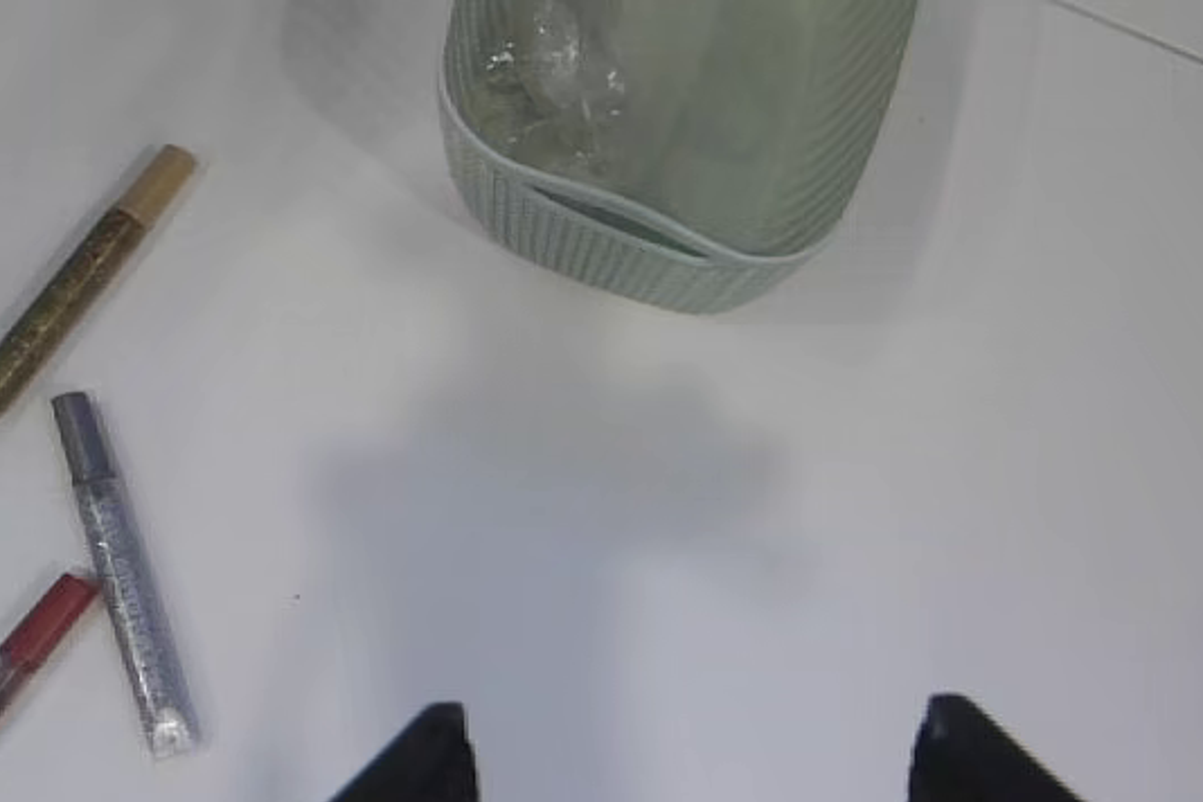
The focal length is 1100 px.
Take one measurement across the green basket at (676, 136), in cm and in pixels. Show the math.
True size ≈ 15.2 cm
Edge pixels: (447, 156), (870, 156)
Size in pixels = 870 - 447 = 423 px
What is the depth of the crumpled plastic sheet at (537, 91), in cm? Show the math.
True size ≈ 5.5 cm
Edge pixels: (483, 91), (625, 91)
Size in pixels = 625 - 483 = 142 px
Distance from the camera = focal length · true size / size in pixels = 1100 · 5.5 / 142 = 42.6 cm
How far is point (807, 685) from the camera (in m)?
0.442
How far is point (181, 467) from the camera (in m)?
0.401
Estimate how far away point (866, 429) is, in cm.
47.3
